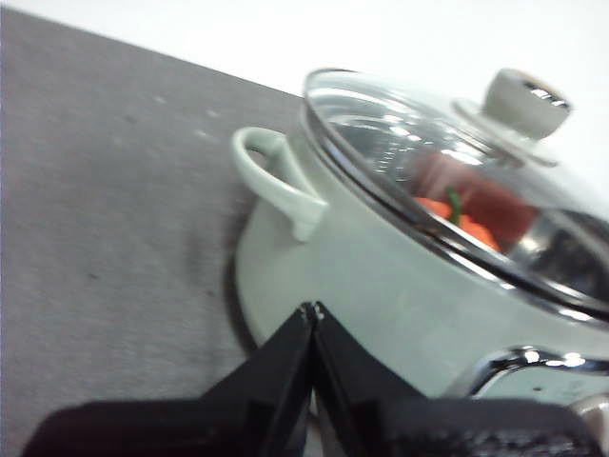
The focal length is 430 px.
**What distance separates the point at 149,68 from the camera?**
Approximately 0.605m

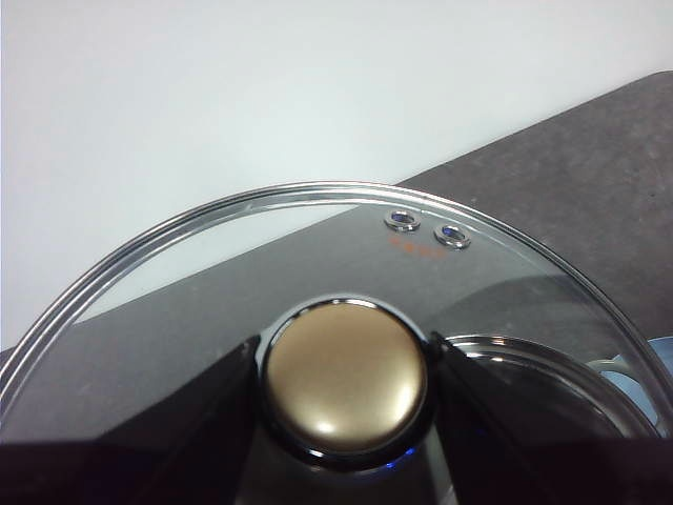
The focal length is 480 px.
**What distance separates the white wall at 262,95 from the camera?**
Approximately 0.710m

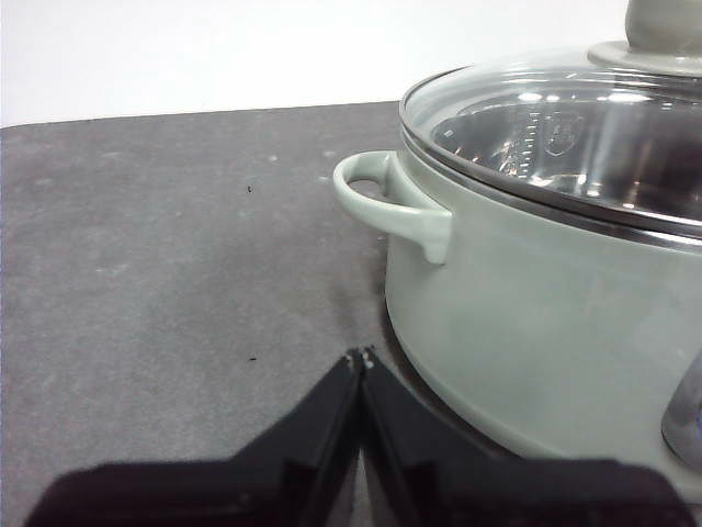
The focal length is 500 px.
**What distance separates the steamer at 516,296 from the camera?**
Approximately 0.188m

